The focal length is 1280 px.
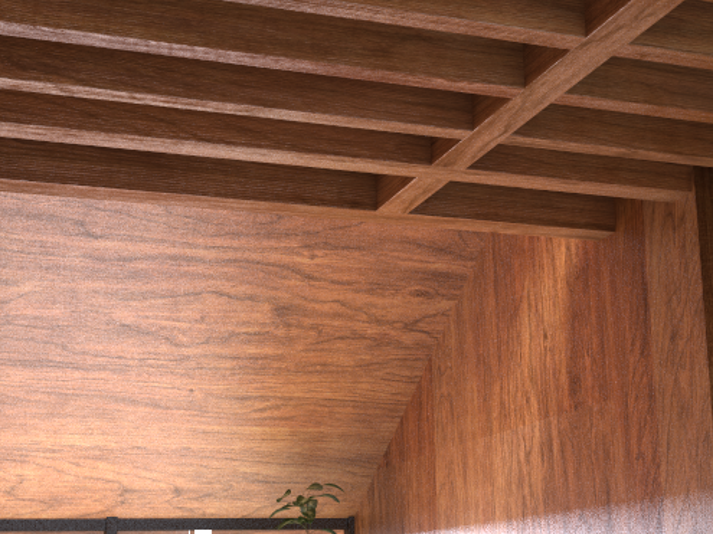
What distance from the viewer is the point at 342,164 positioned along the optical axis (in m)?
3.41

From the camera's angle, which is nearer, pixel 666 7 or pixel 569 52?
pixel 666 7

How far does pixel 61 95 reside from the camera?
3136 millimetres

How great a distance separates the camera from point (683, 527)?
3603 mm

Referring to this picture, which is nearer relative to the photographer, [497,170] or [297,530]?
[497,170]

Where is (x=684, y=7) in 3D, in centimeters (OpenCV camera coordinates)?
(71, -56, 279)

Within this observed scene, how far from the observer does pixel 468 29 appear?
8.64 ft

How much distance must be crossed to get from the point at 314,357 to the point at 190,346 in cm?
53

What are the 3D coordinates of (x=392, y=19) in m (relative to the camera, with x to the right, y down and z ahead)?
(0.07, -0.49, 2.58)

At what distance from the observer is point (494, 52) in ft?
9.62

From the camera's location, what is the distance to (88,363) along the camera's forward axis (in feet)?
16.6

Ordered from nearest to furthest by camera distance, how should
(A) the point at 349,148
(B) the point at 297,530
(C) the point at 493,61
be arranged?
(C) the point at 493,61
(A) the point at 349,148
(B) the point at 297,530

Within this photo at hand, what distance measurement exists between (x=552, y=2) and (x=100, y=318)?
2.72 m

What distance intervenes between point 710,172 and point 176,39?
1756 millimetres

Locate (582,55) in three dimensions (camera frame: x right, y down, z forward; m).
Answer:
(0.48, -0.45, 2.76)

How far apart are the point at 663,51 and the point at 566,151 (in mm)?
853

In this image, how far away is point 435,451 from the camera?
5.32 meters

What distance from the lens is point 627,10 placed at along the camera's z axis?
256 cm

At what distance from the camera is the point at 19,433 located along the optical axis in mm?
5283

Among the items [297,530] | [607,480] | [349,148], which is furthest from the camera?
[297,530]

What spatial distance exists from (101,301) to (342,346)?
103 cm

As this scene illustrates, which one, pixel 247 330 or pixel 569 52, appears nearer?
pixel 569 52

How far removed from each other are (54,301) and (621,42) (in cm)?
274
